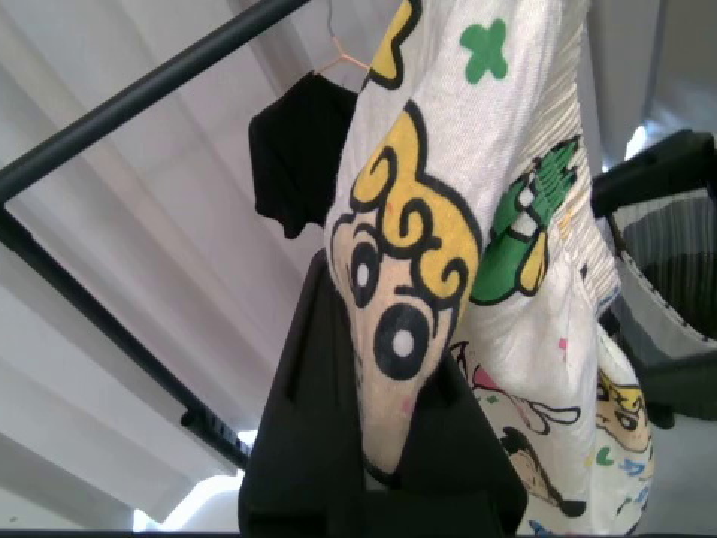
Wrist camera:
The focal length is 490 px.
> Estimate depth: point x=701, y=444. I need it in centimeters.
That's 107.4 centimeters.
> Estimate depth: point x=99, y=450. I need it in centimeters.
That's 106.7 centimeters.
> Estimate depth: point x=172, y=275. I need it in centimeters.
That's 103.6 centimeters.
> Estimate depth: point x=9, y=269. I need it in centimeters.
That's 79.2 centimeters.
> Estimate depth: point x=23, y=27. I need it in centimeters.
That's 66.7 centimeters.
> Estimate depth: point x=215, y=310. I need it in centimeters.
That's 114.4 centimeters.
